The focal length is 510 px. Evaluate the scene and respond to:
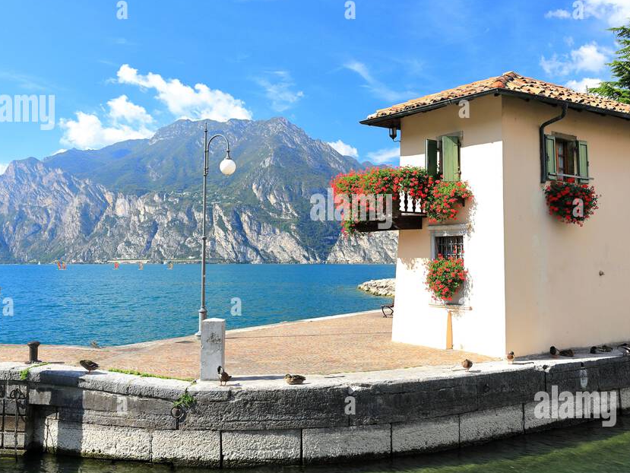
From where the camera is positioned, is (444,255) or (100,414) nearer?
(100,414)

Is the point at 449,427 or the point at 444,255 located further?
the point at 444,255

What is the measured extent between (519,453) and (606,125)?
378 inches

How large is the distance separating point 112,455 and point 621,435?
1044 centimetres

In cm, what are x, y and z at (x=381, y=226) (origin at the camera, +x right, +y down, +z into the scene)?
(188, -28, 1392)

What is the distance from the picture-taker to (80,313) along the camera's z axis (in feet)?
138

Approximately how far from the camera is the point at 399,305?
48.4 feet

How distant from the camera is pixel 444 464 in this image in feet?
29.6

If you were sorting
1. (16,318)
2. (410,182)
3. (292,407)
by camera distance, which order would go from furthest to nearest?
(16,318), (410,182), (292,407)

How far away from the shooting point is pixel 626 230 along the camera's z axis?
14067 mm

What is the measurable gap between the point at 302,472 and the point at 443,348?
5.90 meters

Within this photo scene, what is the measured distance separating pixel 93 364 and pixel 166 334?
19486 mm

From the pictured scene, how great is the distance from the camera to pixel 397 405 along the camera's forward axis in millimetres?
9186

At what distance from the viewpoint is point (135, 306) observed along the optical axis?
4853 cm

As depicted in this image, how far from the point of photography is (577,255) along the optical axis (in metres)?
13.0

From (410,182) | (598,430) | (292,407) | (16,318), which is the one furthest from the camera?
(16,318)

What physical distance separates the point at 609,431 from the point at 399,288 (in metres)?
6.41

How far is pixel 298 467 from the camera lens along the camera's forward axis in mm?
8834

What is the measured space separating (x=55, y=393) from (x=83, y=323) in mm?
27535

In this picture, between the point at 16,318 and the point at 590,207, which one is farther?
the point at 16,318

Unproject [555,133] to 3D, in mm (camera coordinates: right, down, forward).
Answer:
(6336, -2706, 12965)

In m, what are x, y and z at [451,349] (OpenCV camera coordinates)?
(3.59, 2.96, 13.03)

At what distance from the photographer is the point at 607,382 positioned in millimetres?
11531
